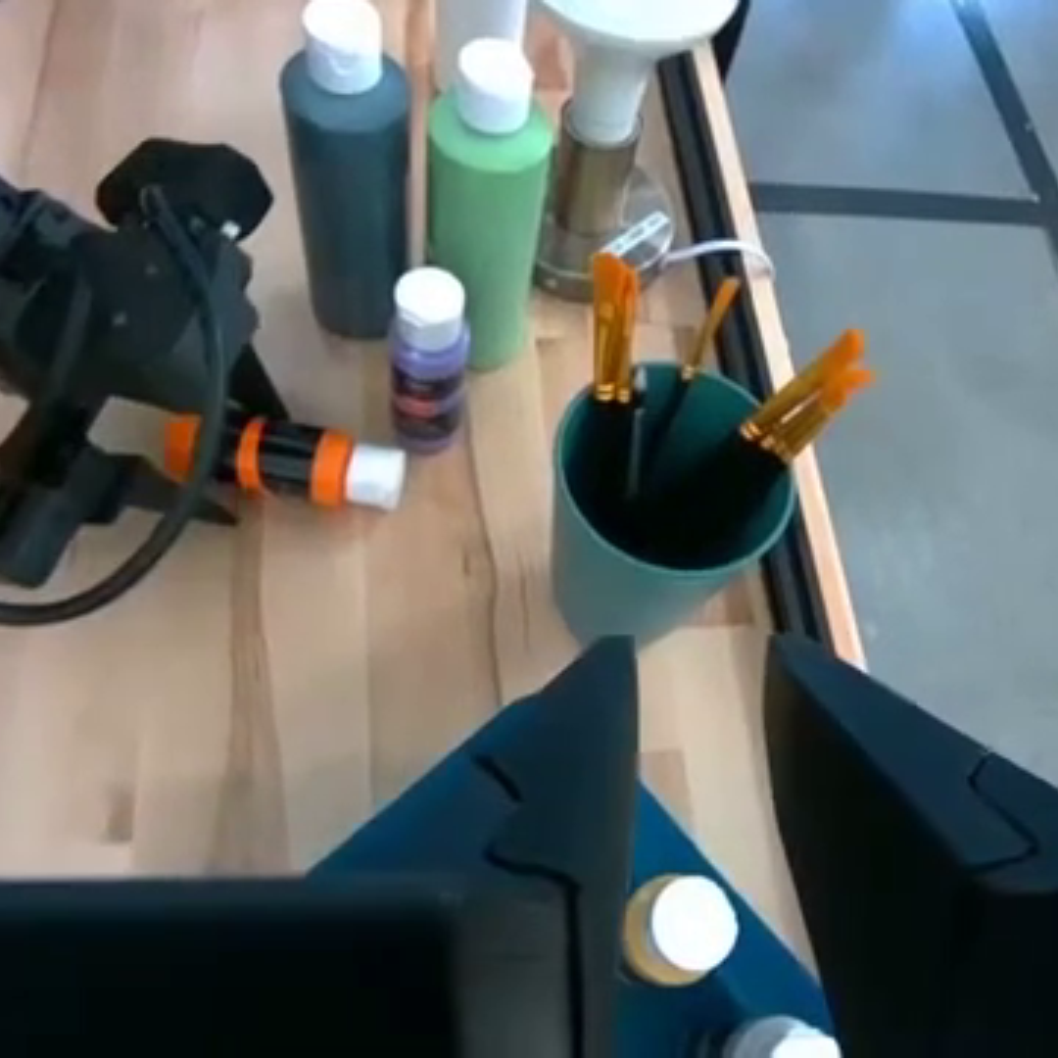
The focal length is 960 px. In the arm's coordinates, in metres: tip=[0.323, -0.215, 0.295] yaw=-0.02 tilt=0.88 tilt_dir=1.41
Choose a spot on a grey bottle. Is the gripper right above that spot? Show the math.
Grey bottle: pixel (345, 83)
Going straight down, the gripper lands at: (523, 946)
Error right in the image ≈ -0.095 m
Error up in the image ≈ 0.282 m
Image right, in the arm's axes = (cos(yaw), sin(yaw)) = (cos(-0.02), sin(-0.02)) = (1.000, -0.020)
Image up, in the arm's axes = (-sin(yaw), cos(yaw)) = (0.020, 1.000)
Move = error right × image right + error up × image up = -0.095 × (1.000, -0.020) + 0.282 × (0.020, 1.000) = (-0.089, 0.284) m
Target = tip + move = (0.323, -0.215) + (-0.089, 0.284) = (0.234, 0.069) m
Distance to move = √((-0.089)² + 0.284²) = 0.298 m
Lined up (within 0.02 m)? 0.298 ≥ 0.02, so no
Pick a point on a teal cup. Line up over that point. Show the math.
Teal cup: pixel (630, 592)
Going straight down, the gripper lands at: (523, 946)
Error right in the image ≈ 0.025 m
Error up in the image ≈ 0.109 m
Image right, in the arm's axes = (cos(yaw), sin(yaw)) = (cos(-0.02), sin(-0.02)) = (1.000, -0.020)
Image up, in the arm's axes = (-sin(yaw), cos(yaw)) = (0.020, 1.000)
Move = error right × image right + error up × image up = 0.025 × (1.000, -0.020) + 0.109 × (0.020, 1.000) = (0.027, 0.108) m
Target = tip + move = (0.323, -0.215) + (0.027, 0.108) = (0.350, -0.107) m
Distance to move = √(0.027² + 0.108²) = 0.111 m
Already lined up (within 0.02 m)? 0.111 ≥ 0.02, so no
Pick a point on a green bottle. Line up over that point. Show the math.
Green bottle: pixel (489, 127)
Going straight down, the gripper lands at: (523, 946)
Error right in the image ≈ -0.039 m
Error up in the image ≈ 0.268 m
Image right, in the arm's axes = (cos(yaw), sin(yaw)) = (cos(-0.02), sin(-0.02)) = (1.000, -0.020)
Image up, in the arm's axes = (-sin(yaw), cos(yaw)) = (0.020, 1.000)
Move = error right × image right + error up × image up = -0.039 × (1.000, -0.020) + 0.268 × (0.020, 1.000) = (-0.034, 0.269) m
Target = tip + move = (0.323, -0.215) + (-0.034, 0.269) = (0.289, 0.054) m
Distance to move = √((-0.034)² + 0.269²) = 0.271 m
Already lined up (within 0.02 m)? 0.271 ≥ 0.02, so no
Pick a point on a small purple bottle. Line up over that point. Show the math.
Small purple bottle: pixel (430, 295)
Going straight down, the gripper lands at: (523, 946)
Error right in the image ≈ -0.056 m
Error up in the image ≈ 0.224 m
Image right, in the arm's axes = (cos(yaw), sin(yaw)) = (cos(-0.02), sin(-0.02)) = (1.000, -0.020)
Image up, in the arm's axes = (-sin(yaw), cos(yaw)) = (0.020, 1.000)
Move = error right × image right + error up × image up = -0.056 × (1.000, -0.020) + 0.224 × (0.020, 1.000) = (-0.052, 0.225) m
Target = tip + move = (0.323, -0.215) + (-0.052, 0.225) = (0.271, 0.010) m
Distance to move = √((-0.052)² + 0.225²) = 0.231 m
Already lined up (within 0.02 m)? 0.231 ≥ 0.02, so no
